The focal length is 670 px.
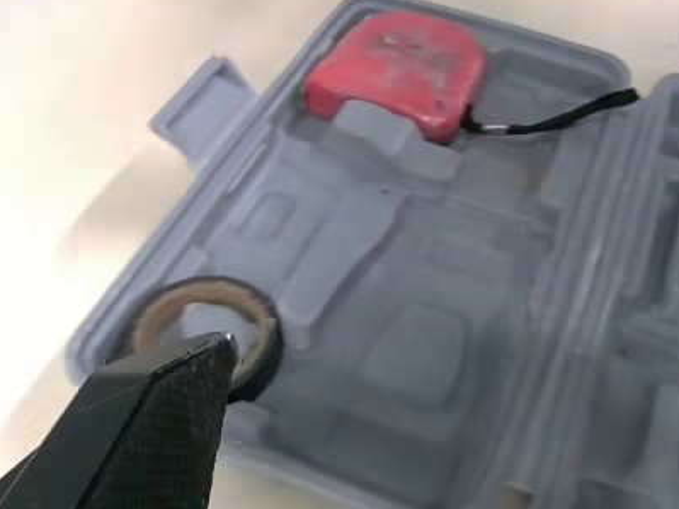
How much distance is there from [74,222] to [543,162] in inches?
6.53

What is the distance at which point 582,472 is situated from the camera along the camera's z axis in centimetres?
16.6

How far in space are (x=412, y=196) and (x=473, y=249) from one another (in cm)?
3.0

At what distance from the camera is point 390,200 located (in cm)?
23.0

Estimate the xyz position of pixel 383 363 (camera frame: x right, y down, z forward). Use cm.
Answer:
(1.3, 3.1, 19.1)

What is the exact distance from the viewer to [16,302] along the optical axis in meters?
0.22

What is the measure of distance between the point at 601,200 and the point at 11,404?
19.1 cm

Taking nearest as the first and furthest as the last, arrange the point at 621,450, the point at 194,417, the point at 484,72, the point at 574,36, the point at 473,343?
the point at 194,417 → the point at 621,450 → the point at 473,343 → the point at 484,72 → the point at 574,36

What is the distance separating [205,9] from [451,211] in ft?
0.55

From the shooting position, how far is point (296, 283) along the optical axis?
0.20 metres

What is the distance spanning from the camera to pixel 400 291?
0.21 m

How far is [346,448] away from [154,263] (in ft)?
0.26

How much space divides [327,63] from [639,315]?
0.14 m

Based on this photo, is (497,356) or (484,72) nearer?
(497,356)

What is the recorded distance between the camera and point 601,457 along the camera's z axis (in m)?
0.17

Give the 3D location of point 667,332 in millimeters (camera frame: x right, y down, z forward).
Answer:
(99, 23, 193)

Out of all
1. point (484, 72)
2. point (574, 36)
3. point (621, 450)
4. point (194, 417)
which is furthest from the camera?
point (574, 36)

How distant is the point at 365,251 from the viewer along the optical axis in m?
0.21

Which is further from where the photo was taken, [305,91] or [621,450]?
[305,91]

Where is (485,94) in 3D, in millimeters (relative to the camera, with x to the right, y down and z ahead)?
(58, -63, 267)

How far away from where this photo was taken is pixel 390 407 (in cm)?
18.2

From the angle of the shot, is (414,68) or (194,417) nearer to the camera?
(194,417)

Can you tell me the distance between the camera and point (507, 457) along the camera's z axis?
0.17 metres
